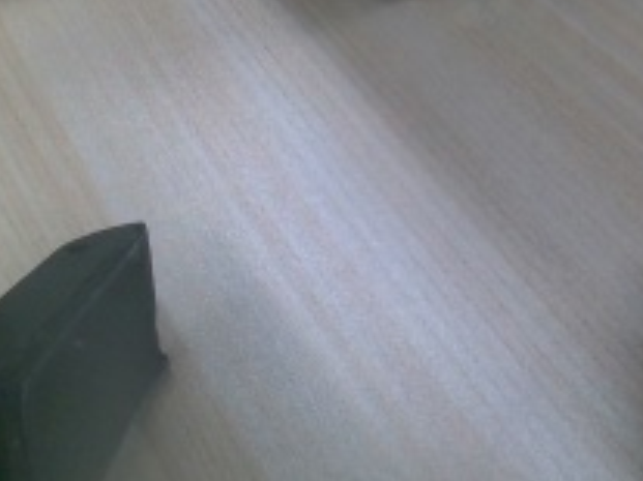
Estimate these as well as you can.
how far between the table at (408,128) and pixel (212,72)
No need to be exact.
They're about 4 cm apart.
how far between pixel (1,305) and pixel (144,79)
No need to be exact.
They're about 7 cm apart.
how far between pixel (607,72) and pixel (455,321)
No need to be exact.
They're about 6 cm apart.
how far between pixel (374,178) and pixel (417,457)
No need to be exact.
They're about 5 cm apart.
